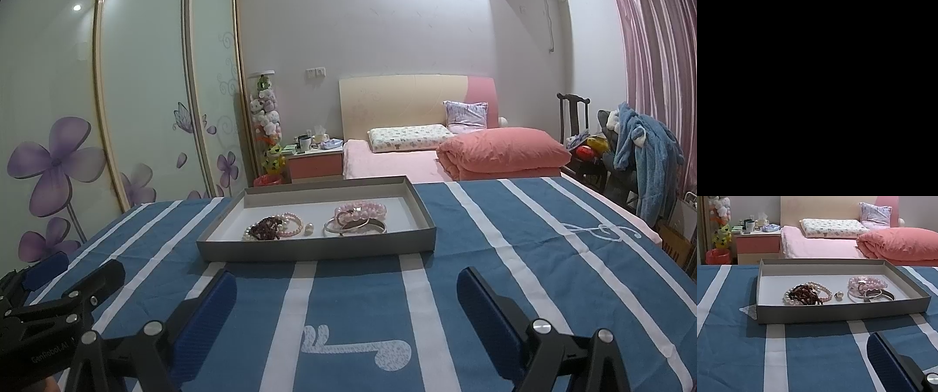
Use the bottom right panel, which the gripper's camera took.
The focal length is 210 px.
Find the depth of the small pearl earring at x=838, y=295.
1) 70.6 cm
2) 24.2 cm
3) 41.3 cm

3

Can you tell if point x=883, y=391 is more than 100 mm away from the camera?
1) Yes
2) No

1

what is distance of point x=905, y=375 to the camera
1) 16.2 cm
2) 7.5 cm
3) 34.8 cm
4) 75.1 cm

2

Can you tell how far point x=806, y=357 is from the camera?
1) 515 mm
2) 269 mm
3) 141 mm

2

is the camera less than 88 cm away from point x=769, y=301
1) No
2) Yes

2

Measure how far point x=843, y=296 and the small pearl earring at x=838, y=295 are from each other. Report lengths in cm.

1.0 cm.

